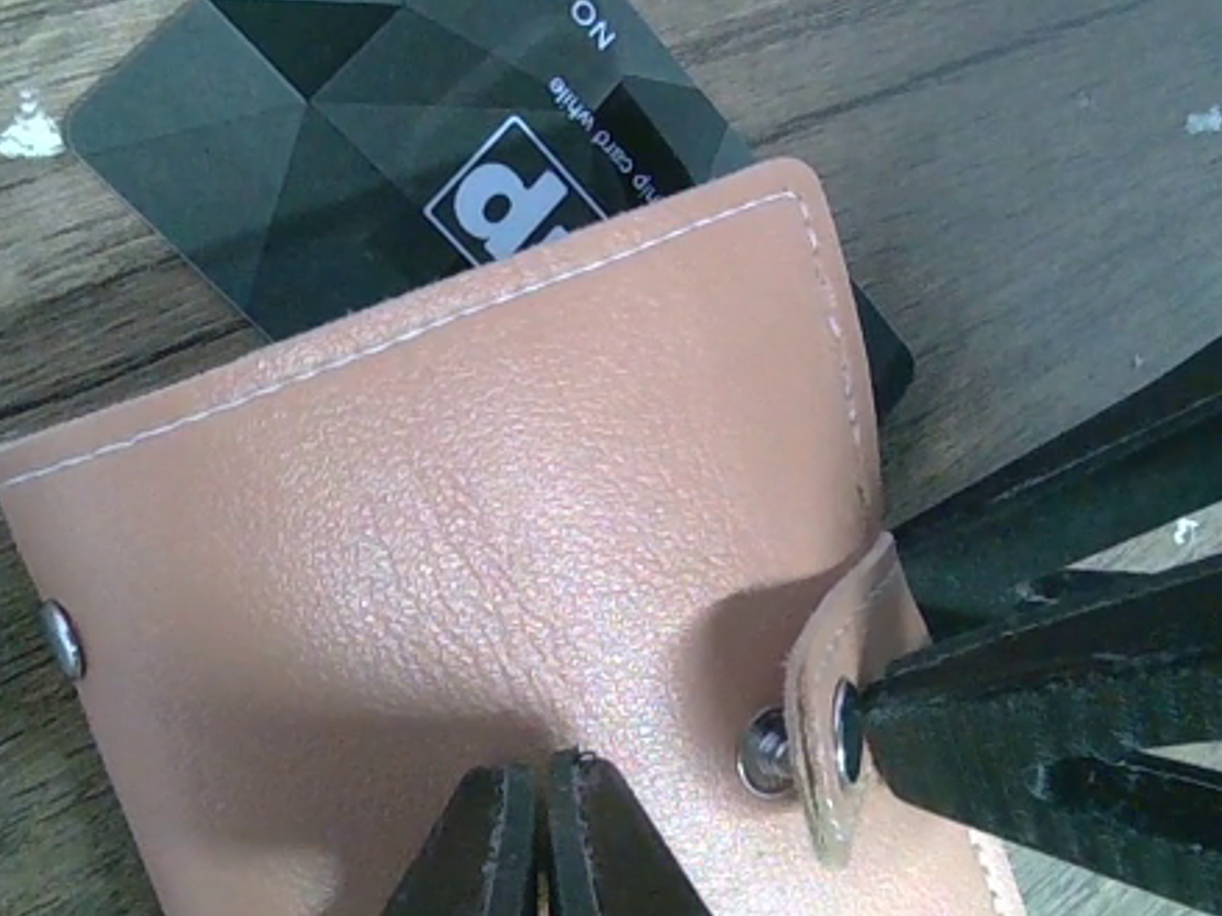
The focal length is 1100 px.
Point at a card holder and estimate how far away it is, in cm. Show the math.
Position in the image: (541, 505)
Edge pixels: (156, 889), (915, 613)
Apparent size = sqrt((915 - 156)^2 + (889 - 613)^2) = 808 px
True size ≈ 7.5 cm
Depth = focal length * true size / apparent size = 1100 * 7.5 / 808 = 10.2 cm
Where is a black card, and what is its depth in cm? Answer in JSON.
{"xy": [418, 87], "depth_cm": 10.8}
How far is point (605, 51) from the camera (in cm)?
11.7
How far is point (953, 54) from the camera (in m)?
0.139
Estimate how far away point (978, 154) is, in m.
0.141
